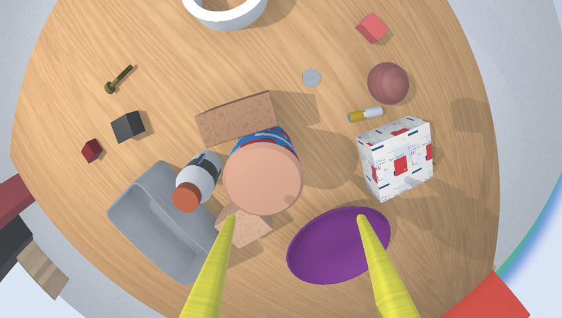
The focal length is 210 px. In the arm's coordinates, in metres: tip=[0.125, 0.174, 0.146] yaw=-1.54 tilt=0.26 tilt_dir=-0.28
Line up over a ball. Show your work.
Ball: pixel (388, 83)
Spot straight below the gripper: (290, 186)
Gap right in the image ≈ 0.121 m
Gap up in the image ≈ 0.096 m
Image right, in the arm's axes = (cos(yaw), sin(yaw)) = (cos(-1.54), sin(-1.54)) = (0.031, -1.000)
Image up, in the arm's axes = (-sin(yaw), cos(yaw)) = (1.000, 0.031)
Move = gap right * image right + gap up * image up = 0.121 * (0.031, -1.000) + 0.096 * (1.000, 0.031) = (0.100, -0.118) m
New position = tip + move = (0.125, 0.174) + (0.100, -0.118) = (0.225, 0.056) m
Length of the move = sqrt(0.100^2 + (-0.118)^2) = 0.155 m
Lined up before moving (within 0.02 m)? 0.155 >= 0.02, so no
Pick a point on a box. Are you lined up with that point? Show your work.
Box: pixel (237, 118)
Spot straight below the gripper: (290, 186)
Gap right in the image ≈ -0.047 m
Gap up in the image ≈ 0.054 m
Image right, in the arm's axes = (cos(yaw), sin(yaw)) = (cos(-1.54), sin(-1.54)) = (0.031, -1.000)
Image up, in the arm's axes = (-sin(yaw), cos(yaw)) = (1.000, 0.031)
Move = gap right * image right + gap up * image up = -0.047 * (0.031, -1.000) + 0.054 * (1.000, 0.031) = (0.053, 0.049) m
New position = tip + move = (0.125, 0.174) + (0.053, 0.049) = (0.178, 0.223) m
Length of the move = sqrt(0.053^2 + 0.049^2) = 0.072 m
Lined up (within 0.02 m)? 0.072 >= 0.02, so no
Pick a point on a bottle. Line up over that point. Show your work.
Bottle: pixel (197, 181)
Spot straight below the gripper: (290, 186)
Gap right in the image ≈ -0.095 m
Gap up in the image ≈ -0.008 m (measured in the arm's xy plane; from this camera angle, the point appears above the landing spot)
Image right, in the arm's axes = (cos(yaw), sin(yaw)) = (cos(-1.54), sin(-1.54)) = (0.031, -1.000)
Image up, in the arm's axes = (-sin(yaw), cos(yaw)) = (1.000, 0.031)
Move = gap right * image right + gap up * image up = -0.095 * (0.031, -1.000) + (-0.008) * (1.000, 0.031) = (-0.011, 0.095) m
New position = tip + move = (0.125, 0.174) + (-0.011, 0.095) = (0.114, 0.269) m
Length of the move = sqrt((-0.011)^2 + 0.095^2) = 0.096 m
Lined up before moving (within 0.02 m)? 0.096 >= 0.02, so no
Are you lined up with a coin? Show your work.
Coin: pixel (311, 77)
Spot straight below the gripper: (290, 186)
Gap right in the image ≈ 0.038 m
Gap up in the image ≈ 0.097 m
Image right, in the arm's axes = (cos(yaw), sin(yaw)) = (cos(-1.54), sin(-1.54)) = (0.031, -1.000)
Image up, in the arm's axes = (-sin(yaw), cos(yaw)) = (1.000, 0.031)
Move = gap right * image right + gap up * image up = 0.038 * (0.031, -1.000) + 0.097 * (1.000, 0.031) = (0.098, -0.035) m
New position = tip + move = (0.125, 0.174) + (0.098, -0.035) = (0.223, 0.139) m
Length of the move = sqrt(0.098^2 + (-0.035)^2) = 0.104 m
Lined up (within 0.02 m)? 0.104 >= 0.02, so no
